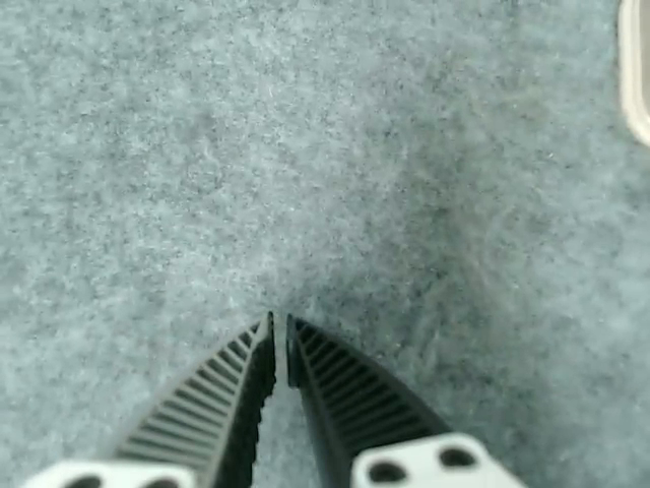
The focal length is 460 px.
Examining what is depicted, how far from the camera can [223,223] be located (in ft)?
0.500

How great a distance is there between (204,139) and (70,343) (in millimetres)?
78

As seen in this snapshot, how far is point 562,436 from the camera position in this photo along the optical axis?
0.499ft

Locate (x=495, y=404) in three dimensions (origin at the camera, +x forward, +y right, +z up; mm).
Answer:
(152, 59, -54)

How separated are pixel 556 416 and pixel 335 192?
104 millimetres

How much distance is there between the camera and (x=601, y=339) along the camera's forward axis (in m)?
0.156

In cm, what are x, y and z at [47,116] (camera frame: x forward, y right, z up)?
(15.2, -8.7, 4.0)

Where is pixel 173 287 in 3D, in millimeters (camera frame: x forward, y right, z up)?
(151, -46, -16)

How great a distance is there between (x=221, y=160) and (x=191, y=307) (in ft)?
0.163

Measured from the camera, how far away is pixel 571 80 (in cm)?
16.3

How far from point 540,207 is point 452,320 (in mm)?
49

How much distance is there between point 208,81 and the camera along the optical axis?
156 mm

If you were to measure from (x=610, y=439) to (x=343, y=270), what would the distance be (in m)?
0.105

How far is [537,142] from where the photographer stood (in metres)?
0.160

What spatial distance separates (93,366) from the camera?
148 millimetres

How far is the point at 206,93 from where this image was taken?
15.5 cm

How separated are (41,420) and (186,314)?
55mm

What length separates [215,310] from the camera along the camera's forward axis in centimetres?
15.1
